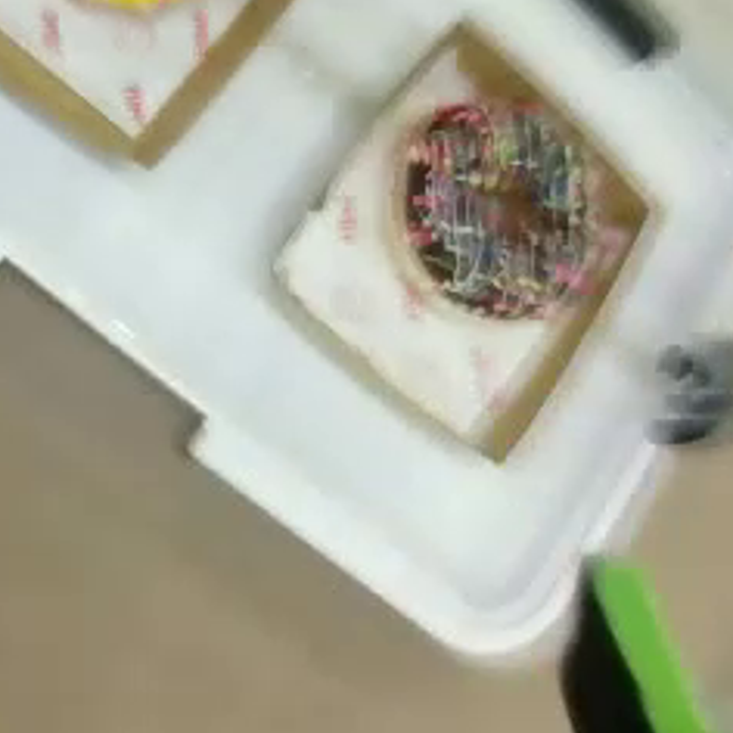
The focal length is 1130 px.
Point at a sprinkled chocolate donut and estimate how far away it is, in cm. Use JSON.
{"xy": [501, 228], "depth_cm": 44.2}
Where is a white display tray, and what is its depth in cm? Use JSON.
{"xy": [473, 541], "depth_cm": 45.8}
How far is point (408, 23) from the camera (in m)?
0.47
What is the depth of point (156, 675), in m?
0.43
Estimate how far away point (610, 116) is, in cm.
50.1
